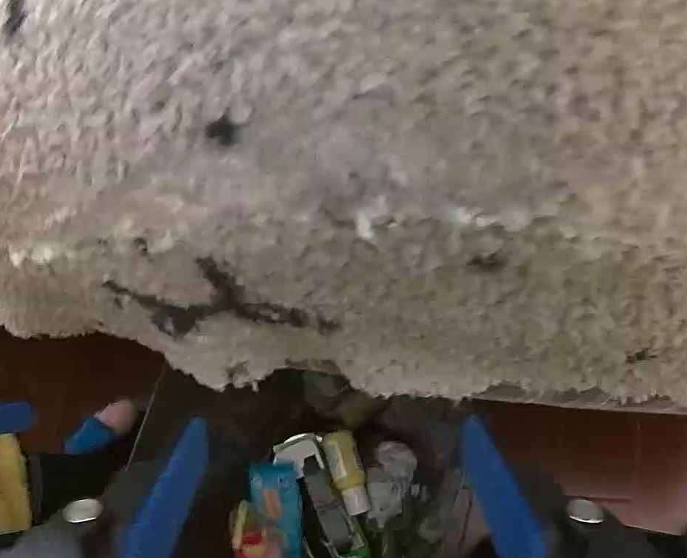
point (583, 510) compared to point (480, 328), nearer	point (583, 510)
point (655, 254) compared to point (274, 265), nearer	point (655, 254)
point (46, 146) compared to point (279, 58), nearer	point (279, 58)
